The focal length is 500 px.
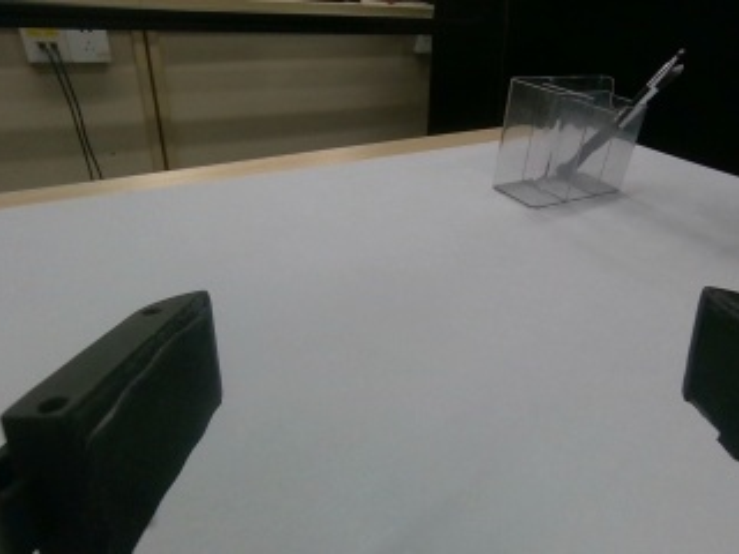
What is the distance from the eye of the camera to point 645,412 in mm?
233

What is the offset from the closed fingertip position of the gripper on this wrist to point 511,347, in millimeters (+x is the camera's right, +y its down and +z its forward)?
(60, 32, 159)

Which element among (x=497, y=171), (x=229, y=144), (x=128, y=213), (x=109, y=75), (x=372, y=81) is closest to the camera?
(x=128, y=213)

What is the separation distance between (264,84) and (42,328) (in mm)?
1431

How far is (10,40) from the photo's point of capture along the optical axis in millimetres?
1161

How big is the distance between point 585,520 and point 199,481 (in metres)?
0.147

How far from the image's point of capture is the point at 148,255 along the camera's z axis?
33.2 cm

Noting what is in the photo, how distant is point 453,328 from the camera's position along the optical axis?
283mm

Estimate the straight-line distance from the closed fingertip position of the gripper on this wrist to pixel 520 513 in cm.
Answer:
11.8

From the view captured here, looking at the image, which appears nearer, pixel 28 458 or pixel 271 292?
pixel 28 458

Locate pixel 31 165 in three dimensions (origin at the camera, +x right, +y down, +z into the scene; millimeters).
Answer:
(-838, -278, 1288)

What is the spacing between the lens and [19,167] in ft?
4.191

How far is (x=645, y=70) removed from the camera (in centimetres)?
103.4

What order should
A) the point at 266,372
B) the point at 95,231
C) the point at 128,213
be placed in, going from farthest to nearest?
1. the point at 128,213
2. the point at 95,231
3. the point at 266,372

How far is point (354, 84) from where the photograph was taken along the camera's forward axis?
67.50 inches

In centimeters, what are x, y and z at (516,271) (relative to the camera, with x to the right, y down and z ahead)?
(10.2, -0.4, 34.1)

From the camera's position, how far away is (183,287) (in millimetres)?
303

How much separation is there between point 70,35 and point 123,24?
365 millimetres

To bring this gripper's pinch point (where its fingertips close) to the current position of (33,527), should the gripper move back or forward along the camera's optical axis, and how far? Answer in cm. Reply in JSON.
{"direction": "back", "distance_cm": 5.3}

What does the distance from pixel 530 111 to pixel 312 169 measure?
0.204 metres

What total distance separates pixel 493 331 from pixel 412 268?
0.078 metres

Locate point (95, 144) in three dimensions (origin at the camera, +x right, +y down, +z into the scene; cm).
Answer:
(-71.8, -35.0, 135.6)

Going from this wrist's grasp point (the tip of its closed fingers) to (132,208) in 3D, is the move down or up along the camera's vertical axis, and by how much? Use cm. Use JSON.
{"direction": "up", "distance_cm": 5.8}

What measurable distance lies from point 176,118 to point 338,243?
1.283 meters

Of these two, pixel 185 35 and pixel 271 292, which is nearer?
pixel 271 292

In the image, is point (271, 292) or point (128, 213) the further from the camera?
point (128, 213)

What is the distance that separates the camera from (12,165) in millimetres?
1268
